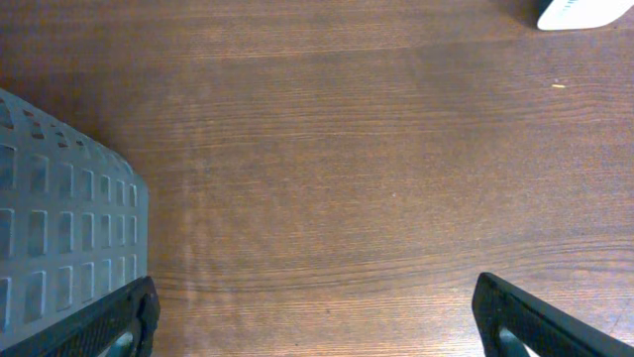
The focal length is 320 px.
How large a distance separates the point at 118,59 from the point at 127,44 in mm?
23

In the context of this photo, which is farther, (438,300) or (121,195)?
(438,300)

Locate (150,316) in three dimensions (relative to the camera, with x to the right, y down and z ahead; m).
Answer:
(-0.048, 0.039, 0.091)

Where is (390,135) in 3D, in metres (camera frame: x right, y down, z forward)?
(0.082, -0.050, 0.366)

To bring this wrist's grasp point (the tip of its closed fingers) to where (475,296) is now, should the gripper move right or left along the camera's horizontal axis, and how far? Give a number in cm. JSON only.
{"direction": "right", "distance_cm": 4.8}

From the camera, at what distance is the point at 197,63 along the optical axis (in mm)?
389

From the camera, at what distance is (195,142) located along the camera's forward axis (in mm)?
373

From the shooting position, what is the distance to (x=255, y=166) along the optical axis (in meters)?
0.37

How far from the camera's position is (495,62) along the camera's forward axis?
0.38m

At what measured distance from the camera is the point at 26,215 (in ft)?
0.58

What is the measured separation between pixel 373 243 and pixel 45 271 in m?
0.27

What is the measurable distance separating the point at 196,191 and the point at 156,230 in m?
0.06

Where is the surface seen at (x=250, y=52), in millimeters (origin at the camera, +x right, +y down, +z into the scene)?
(-83, -155, 389)

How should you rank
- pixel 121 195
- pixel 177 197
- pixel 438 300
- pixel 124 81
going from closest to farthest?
1. pixel 121 195
2. pixel 438 300
3. pixel 177 197
4. pixel 124 81

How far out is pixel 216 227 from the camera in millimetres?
357

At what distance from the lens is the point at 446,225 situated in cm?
34.8

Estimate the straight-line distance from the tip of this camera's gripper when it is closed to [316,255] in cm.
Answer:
25.7

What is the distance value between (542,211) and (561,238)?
0.109 feet

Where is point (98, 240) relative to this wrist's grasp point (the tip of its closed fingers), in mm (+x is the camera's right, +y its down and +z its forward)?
(-170, 14, 152)

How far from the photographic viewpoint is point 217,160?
0.37 meters

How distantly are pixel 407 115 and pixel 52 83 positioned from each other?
432mm

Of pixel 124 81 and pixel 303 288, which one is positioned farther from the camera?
pixel 124 81

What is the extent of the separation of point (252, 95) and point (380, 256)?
23.5 cm

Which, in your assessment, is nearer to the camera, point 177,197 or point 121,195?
point 121,195

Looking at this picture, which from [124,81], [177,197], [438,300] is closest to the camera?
[438,300]

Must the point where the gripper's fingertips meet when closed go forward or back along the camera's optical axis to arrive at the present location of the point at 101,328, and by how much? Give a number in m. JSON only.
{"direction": "back", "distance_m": 0.024}

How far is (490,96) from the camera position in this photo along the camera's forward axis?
369 mm
